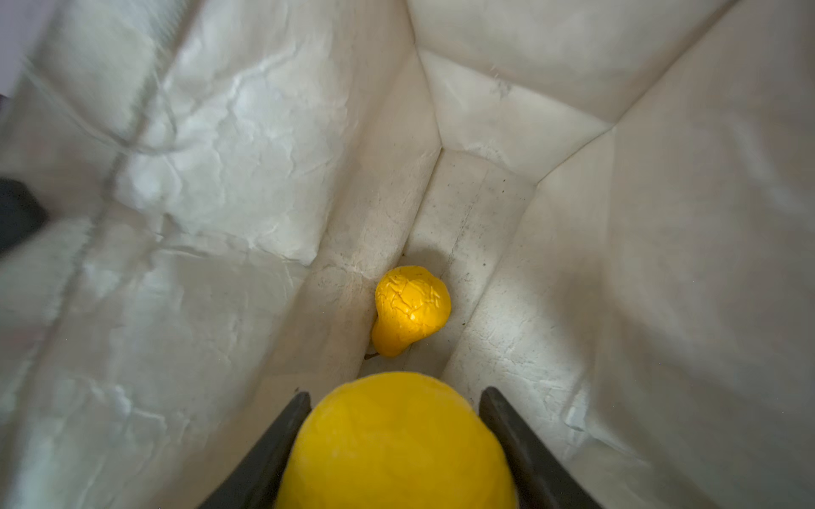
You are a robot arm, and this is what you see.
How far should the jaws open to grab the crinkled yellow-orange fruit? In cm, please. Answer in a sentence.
It measures about 7.4 centimeters.
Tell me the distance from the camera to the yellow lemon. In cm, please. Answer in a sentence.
Its depth is about 6.0 centimeters.
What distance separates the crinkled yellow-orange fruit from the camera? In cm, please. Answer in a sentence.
I'd say 23.8 centimeters.
